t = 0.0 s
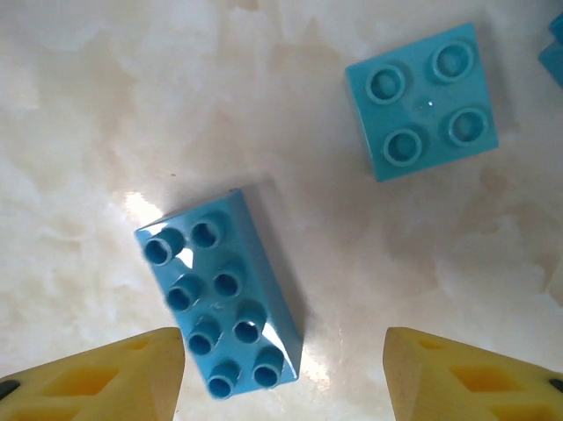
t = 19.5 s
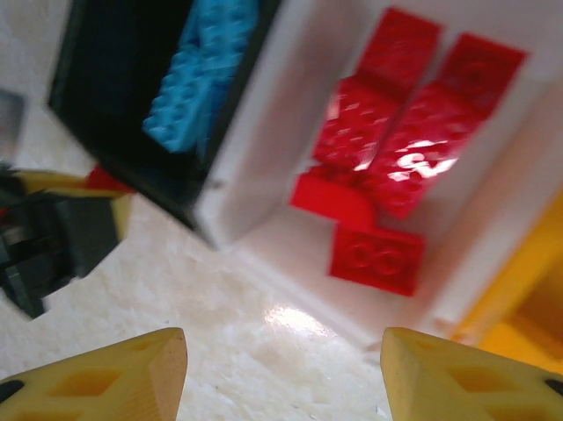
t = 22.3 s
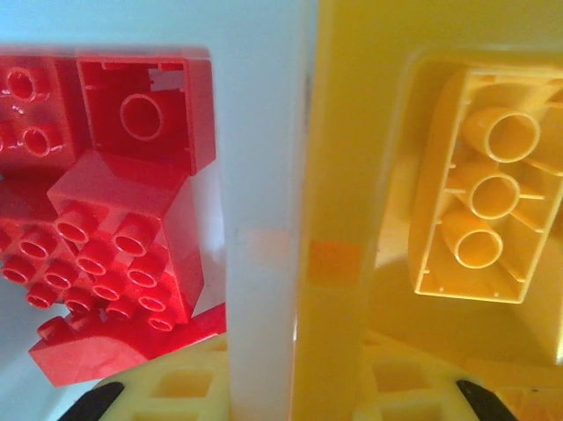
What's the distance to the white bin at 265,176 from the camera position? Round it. About 2 in
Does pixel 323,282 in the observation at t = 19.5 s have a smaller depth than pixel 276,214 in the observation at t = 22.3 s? Nope
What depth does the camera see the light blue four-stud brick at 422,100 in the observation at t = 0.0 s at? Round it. About 3 in
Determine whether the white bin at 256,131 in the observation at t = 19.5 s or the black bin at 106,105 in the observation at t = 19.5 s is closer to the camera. The white bin
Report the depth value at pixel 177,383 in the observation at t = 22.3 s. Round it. About 3 in
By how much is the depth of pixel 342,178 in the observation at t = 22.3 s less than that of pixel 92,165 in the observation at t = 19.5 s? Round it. 11 in
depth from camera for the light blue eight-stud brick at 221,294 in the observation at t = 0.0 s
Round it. About 4 in
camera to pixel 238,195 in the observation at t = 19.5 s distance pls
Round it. About 7 in
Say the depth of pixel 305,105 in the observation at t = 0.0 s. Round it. About 4 in
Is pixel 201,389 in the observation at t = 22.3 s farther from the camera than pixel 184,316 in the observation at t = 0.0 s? Nope
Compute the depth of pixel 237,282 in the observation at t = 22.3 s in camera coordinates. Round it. About 2 in
